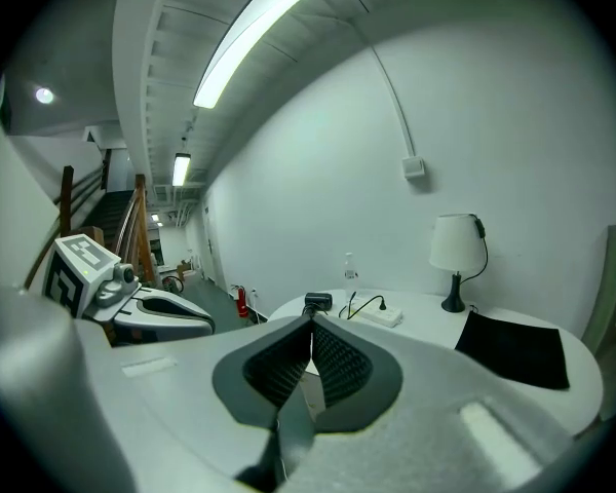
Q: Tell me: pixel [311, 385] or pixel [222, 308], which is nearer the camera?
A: Pixel [311, 385].
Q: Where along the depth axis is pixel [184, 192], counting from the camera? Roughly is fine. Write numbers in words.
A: Three hundred thirteen centimetres.
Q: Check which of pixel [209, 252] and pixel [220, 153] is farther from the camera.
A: Pixel [209, 252].
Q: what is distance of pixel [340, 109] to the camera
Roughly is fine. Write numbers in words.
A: Seventy centimetres.
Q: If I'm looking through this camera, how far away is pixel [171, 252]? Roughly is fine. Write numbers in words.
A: Four hundred nineteen centimetres.
